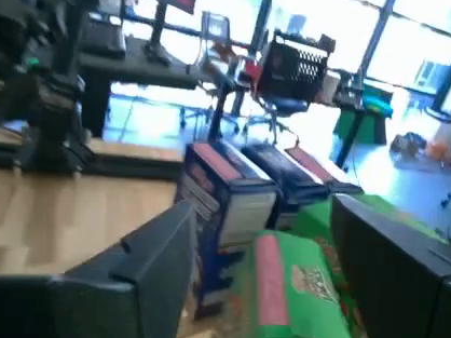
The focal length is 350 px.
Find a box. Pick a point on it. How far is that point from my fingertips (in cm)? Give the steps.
Where the fingertips would meet: at (269, 208), depth: about 10.9 cm
Box: at (227, 189), depth: about 23.1 cm
Ahead = object depth - fingertip depth = 23.1 - 10.9 = 12.2 cm
Right of the fingertips: about -1.6 cm
Down from the fingertips: about 0.8 cm
Distance = sqrt(ahead^2 + right^2 + down^2) = sqrt(12.2^2 + (-1.6)^2 + 0.8^2) = 12.3 cm
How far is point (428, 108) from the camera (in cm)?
508.3
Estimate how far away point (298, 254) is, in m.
0.176
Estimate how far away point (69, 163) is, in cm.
69.6
